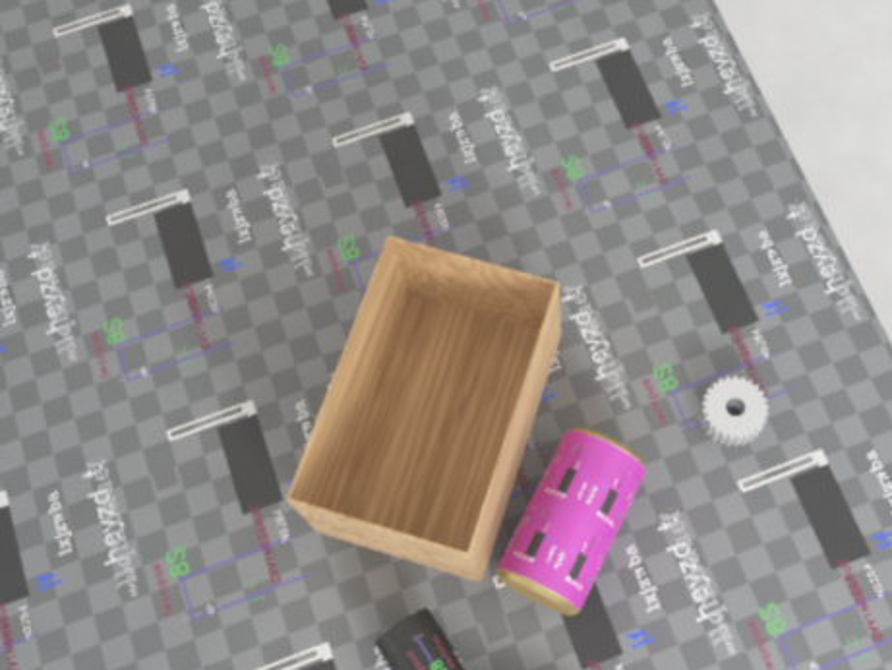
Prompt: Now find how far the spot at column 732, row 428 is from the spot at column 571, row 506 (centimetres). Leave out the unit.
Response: 14.6

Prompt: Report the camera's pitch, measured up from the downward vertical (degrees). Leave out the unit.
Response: 21

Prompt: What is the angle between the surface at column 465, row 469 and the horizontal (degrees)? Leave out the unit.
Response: 0

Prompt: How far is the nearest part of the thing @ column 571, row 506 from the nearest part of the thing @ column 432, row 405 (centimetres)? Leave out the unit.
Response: 1.2

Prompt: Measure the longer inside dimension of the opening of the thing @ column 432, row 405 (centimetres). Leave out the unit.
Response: 20.1

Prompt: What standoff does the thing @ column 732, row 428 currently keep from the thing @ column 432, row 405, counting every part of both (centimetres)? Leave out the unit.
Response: 12.2

